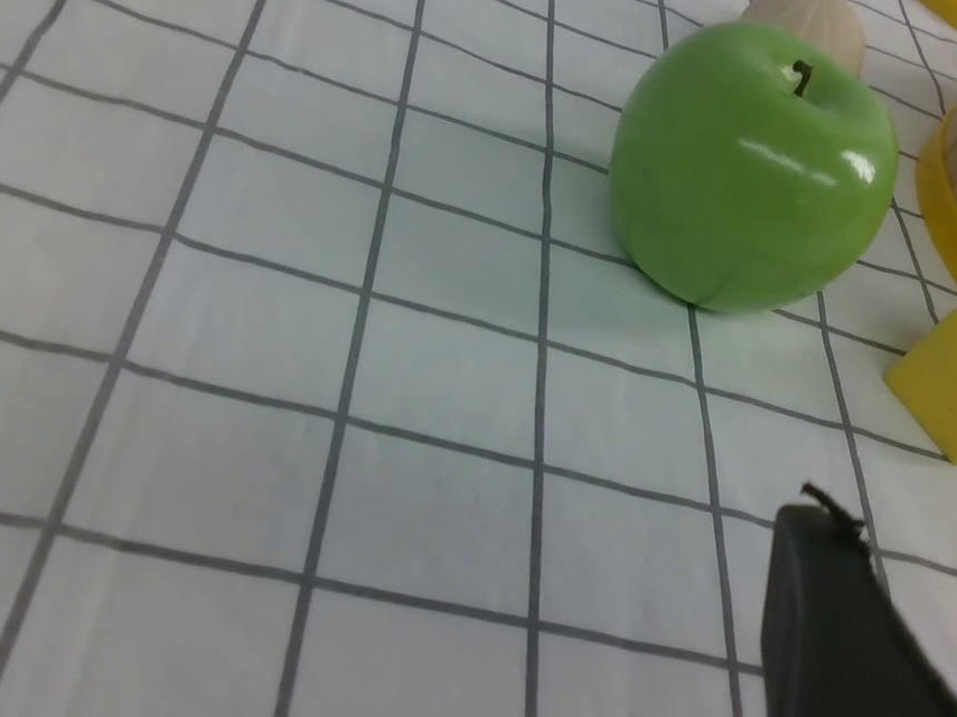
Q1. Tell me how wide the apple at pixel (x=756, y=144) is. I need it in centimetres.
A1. About 7.8 centimeters

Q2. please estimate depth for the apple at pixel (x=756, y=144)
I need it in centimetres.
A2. About 25.9 centimeters

